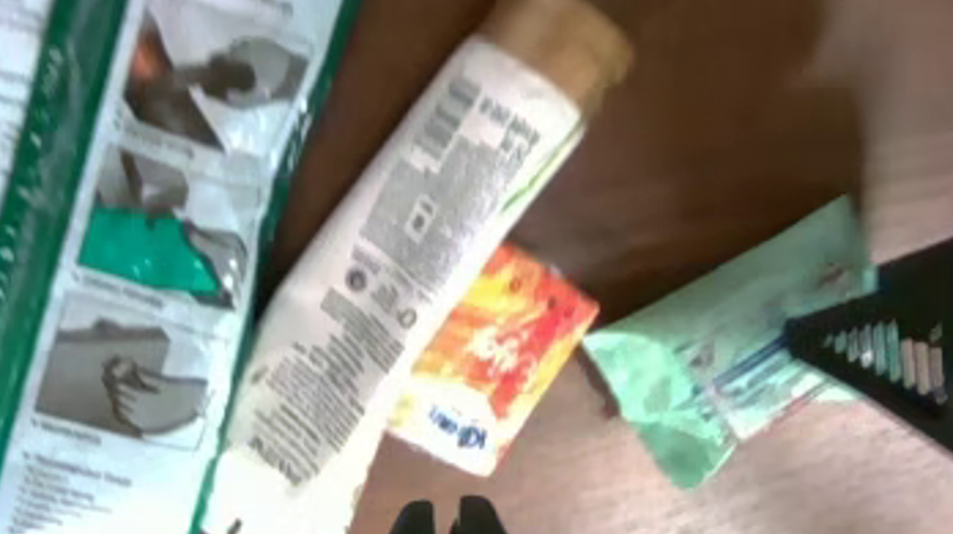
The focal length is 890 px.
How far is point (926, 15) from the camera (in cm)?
36.1
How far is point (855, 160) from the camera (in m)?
0.366
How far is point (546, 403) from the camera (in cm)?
35.0
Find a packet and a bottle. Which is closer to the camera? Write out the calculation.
Packet: pixel (705, 376), depth ≈ 34.2 cm
Bottle: pixel (486, 138), depth ≈ 26.9 cm
Compare the depths: 26.9 < 34.2
Closer: bottle
